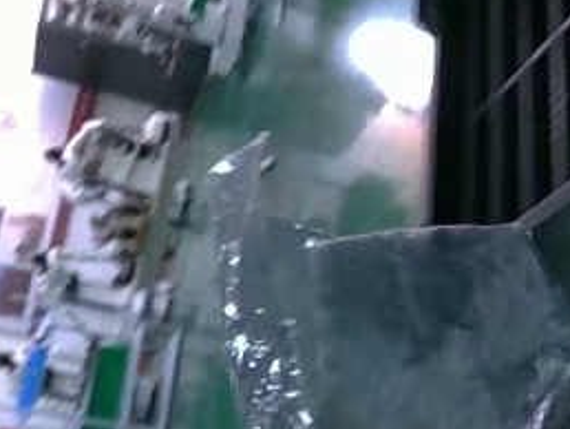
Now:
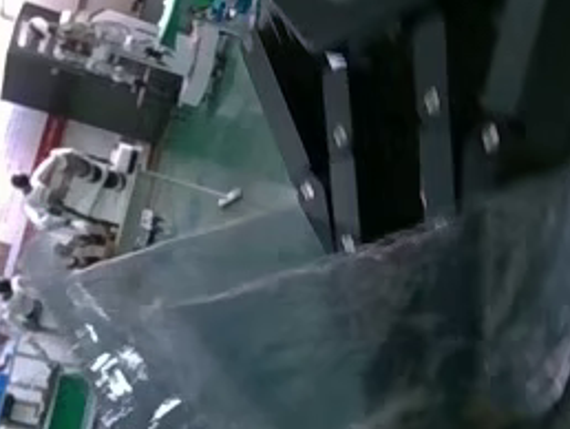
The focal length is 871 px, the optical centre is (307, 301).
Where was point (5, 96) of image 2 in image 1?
[36, 69]
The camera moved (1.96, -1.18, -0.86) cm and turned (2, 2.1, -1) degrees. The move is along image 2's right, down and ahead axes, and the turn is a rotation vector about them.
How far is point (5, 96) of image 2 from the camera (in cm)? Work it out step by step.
Same point in image 1: (36, 69)
Lens distortion: small
Corrected for the turn = (36, 69) rotated by (-2, -2.1, 1) degrees = (7, 94)
Disparity in x = 7 − 5 = 2 px, too small to triangulate
Depth ≈ 823.9 cm
